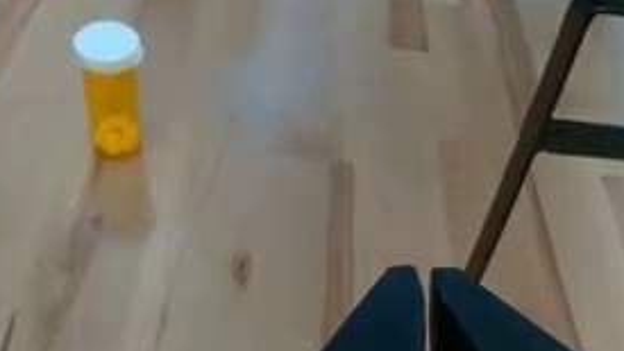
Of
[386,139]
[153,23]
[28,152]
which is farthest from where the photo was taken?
[153,23]

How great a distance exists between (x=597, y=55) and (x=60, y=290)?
0.218 meters

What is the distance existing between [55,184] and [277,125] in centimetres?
10.7

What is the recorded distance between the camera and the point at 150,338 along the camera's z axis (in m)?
0.289

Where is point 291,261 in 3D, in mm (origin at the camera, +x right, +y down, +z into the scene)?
(-8, 37, 320)

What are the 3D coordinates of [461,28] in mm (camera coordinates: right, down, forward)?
(92, -90, 449)

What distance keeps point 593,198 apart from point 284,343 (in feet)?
0.584

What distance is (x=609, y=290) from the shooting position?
1.073 ft

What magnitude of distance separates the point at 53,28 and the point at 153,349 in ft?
0.665

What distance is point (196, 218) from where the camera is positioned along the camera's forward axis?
330 millimetres

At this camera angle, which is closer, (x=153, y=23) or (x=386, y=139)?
(x=386, y=139)

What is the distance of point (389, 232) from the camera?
33.7 cm

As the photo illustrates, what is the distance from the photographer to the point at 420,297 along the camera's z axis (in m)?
0.093

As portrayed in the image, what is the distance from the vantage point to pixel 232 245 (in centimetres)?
32.2

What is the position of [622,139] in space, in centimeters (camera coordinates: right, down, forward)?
(7.9, -0.9, 18.1)

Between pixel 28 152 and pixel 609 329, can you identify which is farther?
pixel 28 152

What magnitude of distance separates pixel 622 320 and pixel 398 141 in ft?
0.451

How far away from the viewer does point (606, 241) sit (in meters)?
0.347

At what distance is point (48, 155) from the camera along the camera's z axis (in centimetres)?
34.5

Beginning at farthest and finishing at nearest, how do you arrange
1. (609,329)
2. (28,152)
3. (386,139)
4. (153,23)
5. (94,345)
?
(153,23), (386,139), (28,152), (609,329), (94,345)

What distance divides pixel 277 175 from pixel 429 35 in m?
0.151

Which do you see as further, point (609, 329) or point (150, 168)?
point (150, 168)

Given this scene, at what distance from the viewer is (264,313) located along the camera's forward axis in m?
0.301
